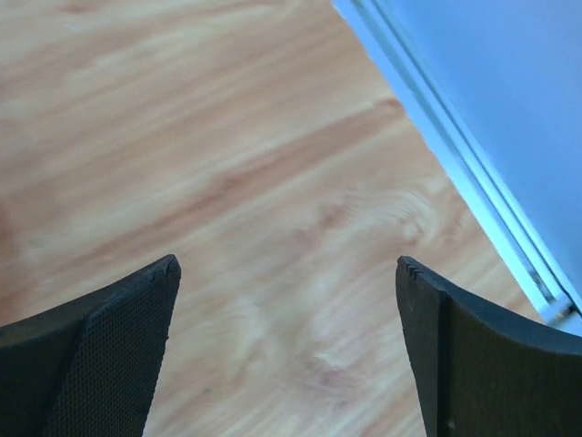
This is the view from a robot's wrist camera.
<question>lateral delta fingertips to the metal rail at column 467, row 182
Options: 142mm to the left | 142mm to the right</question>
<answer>142mm to the right</answer>
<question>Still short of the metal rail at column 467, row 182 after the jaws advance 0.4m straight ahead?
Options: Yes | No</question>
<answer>No</answer>
